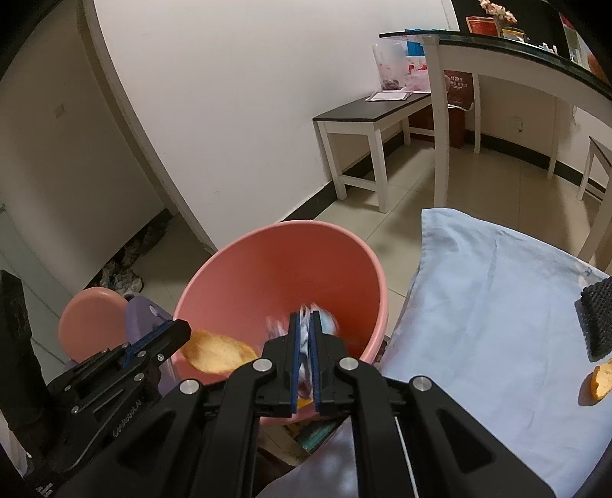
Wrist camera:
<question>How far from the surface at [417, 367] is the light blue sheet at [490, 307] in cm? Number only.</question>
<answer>9.4</answer>
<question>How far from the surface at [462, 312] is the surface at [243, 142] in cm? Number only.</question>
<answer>81.9</answer>
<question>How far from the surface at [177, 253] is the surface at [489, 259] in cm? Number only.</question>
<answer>149.0</answer>
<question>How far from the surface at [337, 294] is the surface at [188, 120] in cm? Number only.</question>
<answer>68.8</answer>
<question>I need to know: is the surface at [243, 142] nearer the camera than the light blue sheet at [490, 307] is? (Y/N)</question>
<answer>N</answer>
